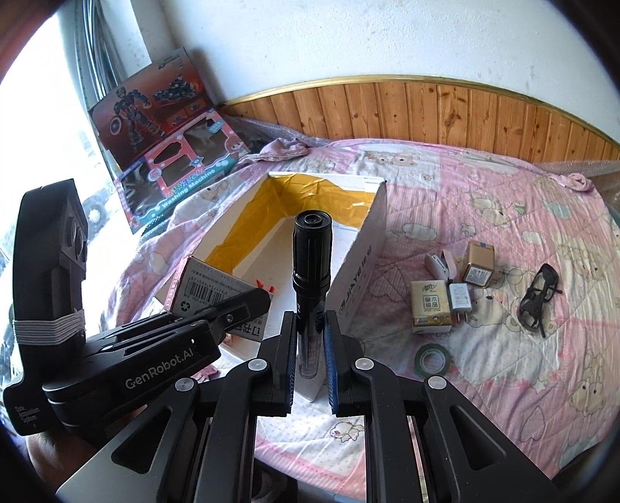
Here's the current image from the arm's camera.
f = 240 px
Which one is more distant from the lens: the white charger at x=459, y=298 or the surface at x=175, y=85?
surface at x=175, y=85
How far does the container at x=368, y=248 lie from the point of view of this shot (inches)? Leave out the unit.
12.0
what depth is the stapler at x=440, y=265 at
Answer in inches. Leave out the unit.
13.0
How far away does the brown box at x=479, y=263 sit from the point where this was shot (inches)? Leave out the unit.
11.1
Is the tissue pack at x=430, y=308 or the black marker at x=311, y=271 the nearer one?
black marker
